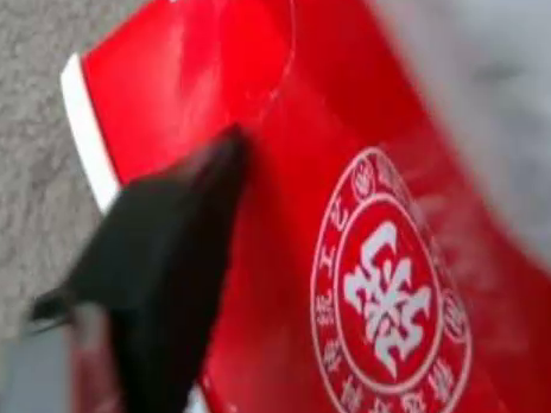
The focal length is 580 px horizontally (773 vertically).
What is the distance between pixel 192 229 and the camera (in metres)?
0.097

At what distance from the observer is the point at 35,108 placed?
0.174 metres

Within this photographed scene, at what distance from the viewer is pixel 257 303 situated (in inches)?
4.69

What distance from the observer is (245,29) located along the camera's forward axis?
129mm

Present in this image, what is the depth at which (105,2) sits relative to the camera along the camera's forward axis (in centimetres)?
17.9

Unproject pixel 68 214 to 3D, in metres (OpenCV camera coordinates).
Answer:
(-0.053, 0.001, 0.164)

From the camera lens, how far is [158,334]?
85 mm

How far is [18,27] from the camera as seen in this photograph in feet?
0.596

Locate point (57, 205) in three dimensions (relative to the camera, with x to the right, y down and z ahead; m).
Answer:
(-0.056, 0.000, 0.165)

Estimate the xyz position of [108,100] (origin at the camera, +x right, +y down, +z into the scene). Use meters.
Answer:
(-0.037, -0.018, 0.140)

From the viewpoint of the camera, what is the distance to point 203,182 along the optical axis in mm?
104

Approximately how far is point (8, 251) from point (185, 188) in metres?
0.083

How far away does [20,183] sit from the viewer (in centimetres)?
16.8
